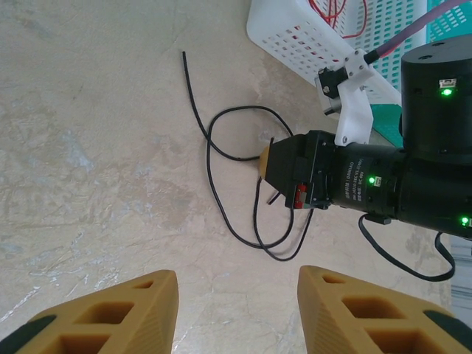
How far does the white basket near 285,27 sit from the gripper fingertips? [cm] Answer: 27.0 cm
